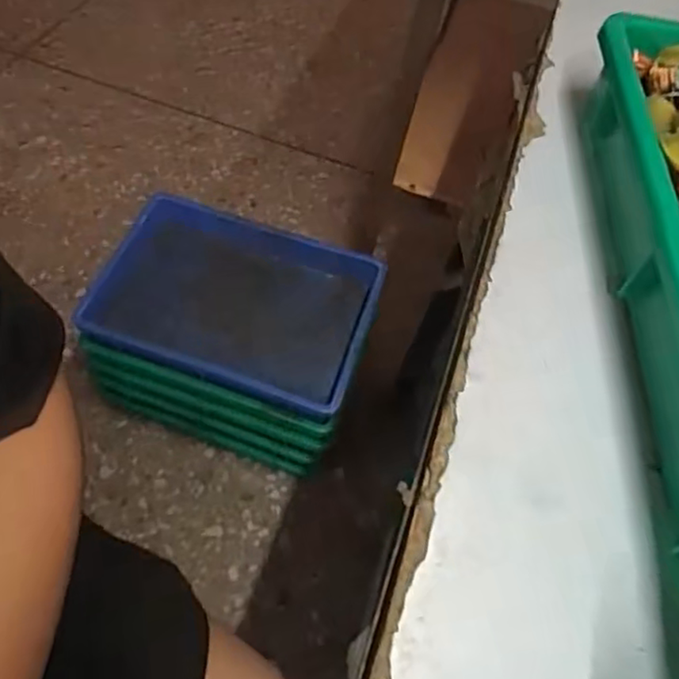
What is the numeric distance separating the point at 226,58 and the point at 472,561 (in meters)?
1.54

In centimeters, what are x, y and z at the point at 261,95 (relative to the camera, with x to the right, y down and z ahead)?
(-19.6, -61.2, 147.9)

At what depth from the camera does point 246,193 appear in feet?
4.23

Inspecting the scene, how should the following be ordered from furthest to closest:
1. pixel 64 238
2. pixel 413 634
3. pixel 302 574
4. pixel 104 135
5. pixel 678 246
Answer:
pixel 104 135 → pixel 64 238 → pixel 302 574 → pixel 678 246 → pixel 413 634

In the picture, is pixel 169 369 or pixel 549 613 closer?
pixel 549 613

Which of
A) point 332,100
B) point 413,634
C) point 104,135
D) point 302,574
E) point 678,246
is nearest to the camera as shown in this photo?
point 413,634

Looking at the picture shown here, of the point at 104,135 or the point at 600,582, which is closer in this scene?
the point at 600,582

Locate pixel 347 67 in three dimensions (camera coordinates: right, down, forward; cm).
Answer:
(1.8, -70.3, 152.6)

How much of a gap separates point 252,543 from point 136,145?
34.57 inches

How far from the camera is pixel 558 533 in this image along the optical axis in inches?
10.67

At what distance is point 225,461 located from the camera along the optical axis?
3.285ft

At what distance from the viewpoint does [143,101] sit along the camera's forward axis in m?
1.39

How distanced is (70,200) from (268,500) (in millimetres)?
732

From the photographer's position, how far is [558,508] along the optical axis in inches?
10.90

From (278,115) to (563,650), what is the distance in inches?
55.43

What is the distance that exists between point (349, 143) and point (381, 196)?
19.6cm

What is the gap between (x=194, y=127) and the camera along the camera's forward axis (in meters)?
1.38

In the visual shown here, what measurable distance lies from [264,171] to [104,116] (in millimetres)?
401

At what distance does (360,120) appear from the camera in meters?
1.40

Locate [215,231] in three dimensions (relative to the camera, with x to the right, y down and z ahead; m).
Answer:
(-0.184, -0.161, 0.894)

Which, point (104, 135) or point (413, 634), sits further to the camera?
point (104, 135)

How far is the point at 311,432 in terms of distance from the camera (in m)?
0.83

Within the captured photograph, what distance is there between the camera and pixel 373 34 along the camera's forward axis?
5.084ft
